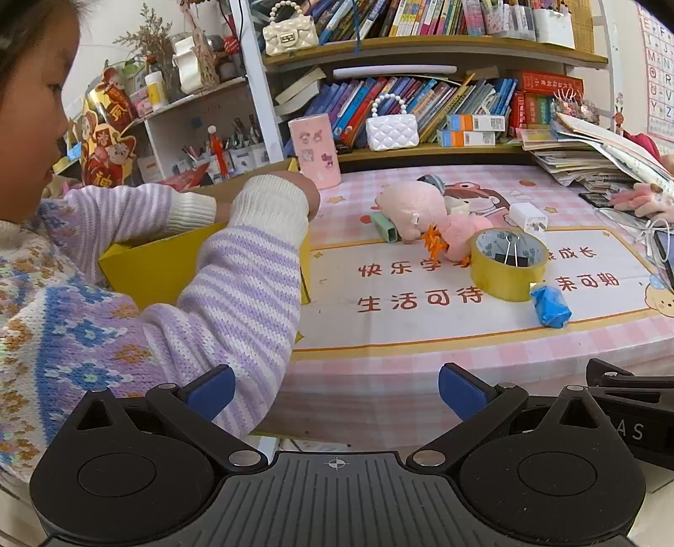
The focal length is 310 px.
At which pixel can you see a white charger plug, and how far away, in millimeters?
(528,216), 373 millimeters

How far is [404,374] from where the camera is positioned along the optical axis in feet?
0.82

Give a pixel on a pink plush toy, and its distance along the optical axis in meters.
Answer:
[415,208], 0.382 meters

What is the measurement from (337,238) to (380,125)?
40.4cm

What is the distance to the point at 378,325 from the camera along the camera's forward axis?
0.972 ft

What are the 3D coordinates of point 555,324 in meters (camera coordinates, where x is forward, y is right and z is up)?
(0.238, 0.200, -0.032)

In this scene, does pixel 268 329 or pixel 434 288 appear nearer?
pixel 268 329

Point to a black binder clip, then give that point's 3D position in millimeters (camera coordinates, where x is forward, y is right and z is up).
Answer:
[510,252], at (304, 187, 41)

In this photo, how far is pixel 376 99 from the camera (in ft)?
2.16

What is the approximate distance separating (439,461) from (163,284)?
0.36 m

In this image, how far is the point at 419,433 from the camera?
0.29m

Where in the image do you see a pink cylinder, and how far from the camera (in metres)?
(314, 152), 0.619 metres

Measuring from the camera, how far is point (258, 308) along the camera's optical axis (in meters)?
0.19

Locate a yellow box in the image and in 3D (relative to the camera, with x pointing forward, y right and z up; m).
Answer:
[168,261], at (0.316, -0.192, 0.032)

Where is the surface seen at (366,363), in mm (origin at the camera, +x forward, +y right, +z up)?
(263, 24, -63)

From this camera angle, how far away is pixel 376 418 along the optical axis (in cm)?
28.3

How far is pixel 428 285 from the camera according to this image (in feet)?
1.08

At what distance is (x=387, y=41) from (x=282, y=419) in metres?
0.77

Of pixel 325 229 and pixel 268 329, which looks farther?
pixel 325 229

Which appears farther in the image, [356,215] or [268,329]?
[356,215]

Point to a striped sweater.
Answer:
[236, 286]

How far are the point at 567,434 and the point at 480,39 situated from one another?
805 millimetres

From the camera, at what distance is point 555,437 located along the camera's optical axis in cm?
5.7
